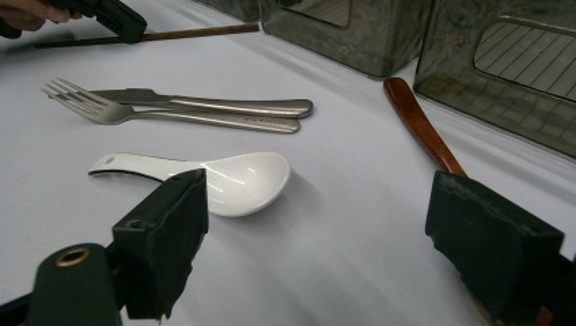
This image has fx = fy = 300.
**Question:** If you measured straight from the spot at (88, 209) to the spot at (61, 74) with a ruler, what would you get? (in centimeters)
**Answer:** About 19.6cm

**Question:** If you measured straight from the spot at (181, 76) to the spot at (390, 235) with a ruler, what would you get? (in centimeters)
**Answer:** About 21.5cm

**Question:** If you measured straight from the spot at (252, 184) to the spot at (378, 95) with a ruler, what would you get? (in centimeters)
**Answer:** About 12.1cm

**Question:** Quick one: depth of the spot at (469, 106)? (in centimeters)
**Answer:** About 18.3cm

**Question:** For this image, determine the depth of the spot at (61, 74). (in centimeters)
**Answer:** About 28.6cm

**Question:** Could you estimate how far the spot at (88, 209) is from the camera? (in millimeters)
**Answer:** About 168mm

